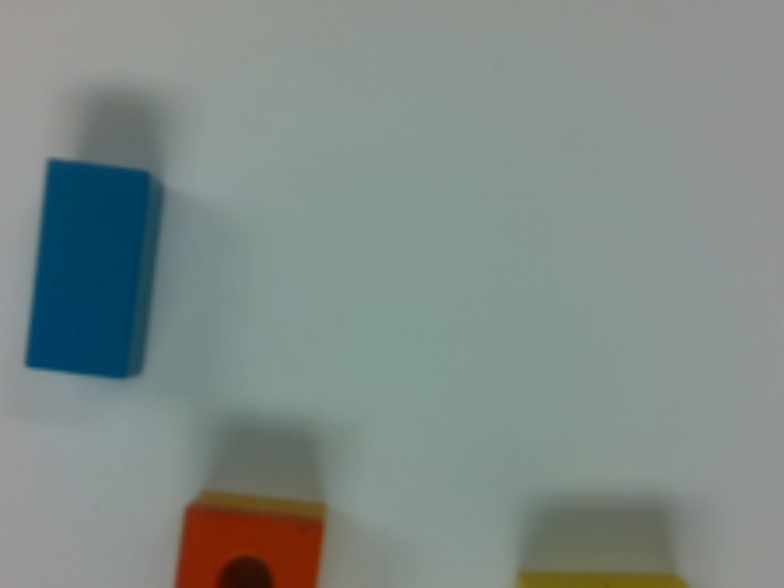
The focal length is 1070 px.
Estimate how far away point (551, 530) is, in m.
0.335
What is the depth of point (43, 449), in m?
0.334
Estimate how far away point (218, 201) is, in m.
0.332
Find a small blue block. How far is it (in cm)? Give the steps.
Location: (99, 222)
Edges: (83, 373), (106, 165)
Size in pixels = sqrt((106 - 83)^2 + (373 - 165)^2) = 209 px
Actual size ≈ 6.0 cm
Distance = focal length * actual size / size in pixels = 1070 * 6.0 / 209 = 30.7 cm
